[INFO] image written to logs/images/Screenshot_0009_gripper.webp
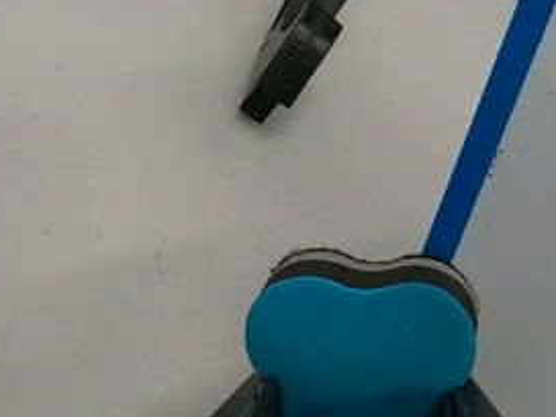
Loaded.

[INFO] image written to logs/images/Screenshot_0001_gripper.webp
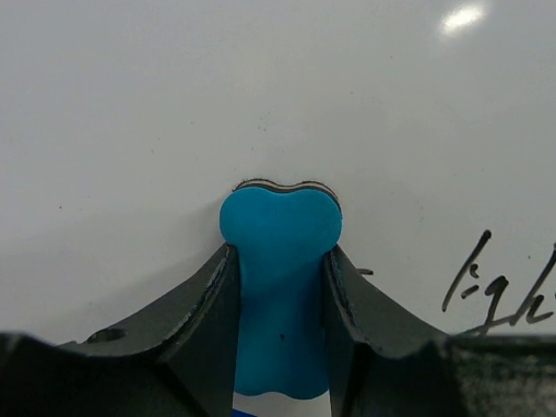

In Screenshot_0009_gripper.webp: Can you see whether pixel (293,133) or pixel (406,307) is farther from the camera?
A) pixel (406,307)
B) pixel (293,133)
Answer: B
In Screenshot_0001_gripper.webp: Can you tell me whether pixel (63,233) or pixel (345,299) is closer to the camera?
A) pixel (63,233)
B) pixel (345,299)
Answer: B
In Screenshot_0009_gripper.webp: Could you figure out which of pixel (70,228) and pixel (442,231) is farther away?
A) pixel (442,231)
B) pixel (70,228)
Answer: B
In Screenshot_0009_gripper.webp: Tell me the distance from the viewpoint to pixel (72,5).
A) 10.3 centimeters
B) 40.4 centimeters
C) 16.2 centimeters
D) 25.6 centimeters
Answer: D
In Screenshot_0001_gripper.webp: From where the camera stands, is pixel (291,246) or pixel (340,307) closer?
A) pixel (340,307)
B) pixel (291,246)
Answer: A
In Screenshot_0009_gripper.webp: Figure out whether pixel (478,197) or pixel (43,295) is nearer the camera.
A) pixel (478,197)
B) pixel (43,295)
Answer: A
